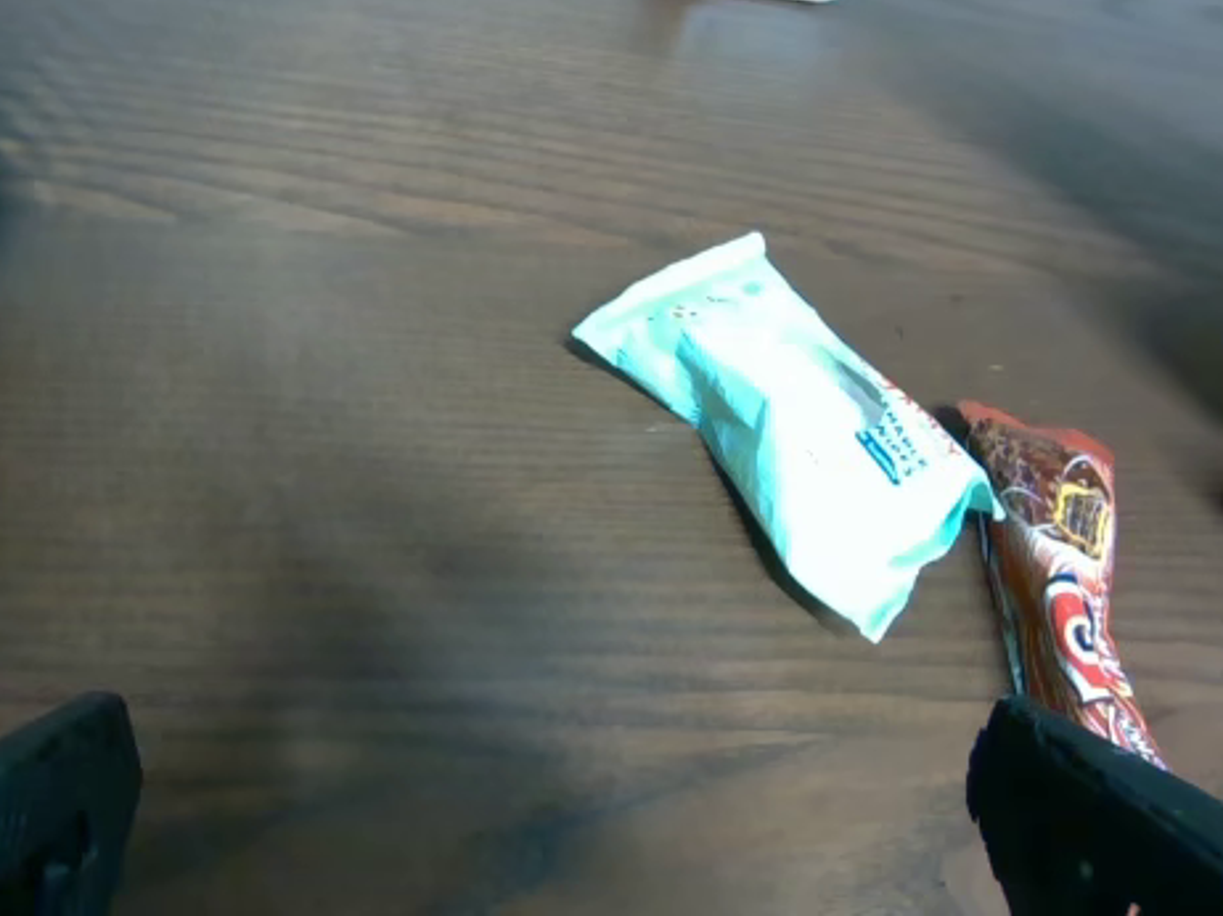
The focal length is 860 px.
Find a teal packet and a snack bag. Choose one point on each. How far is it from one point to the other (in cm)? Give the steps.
Teal packet: at (856, 477), depth ≈ 22.9 cm
Snack bag: at (1052, 464), depth ≈ 25.4 cm
Gap across the image ≈ 6.8 cm
Depth gap = 25.4 − 22.9 = 2.5 cm
Distance = √(gap across the image² + depth gap²) = √(6.8² + 2.5²) = 7.2 cm
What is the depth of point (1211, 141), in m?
0.462
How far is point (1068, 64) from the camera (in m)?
0.481
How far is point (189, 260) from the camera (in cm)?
26.7
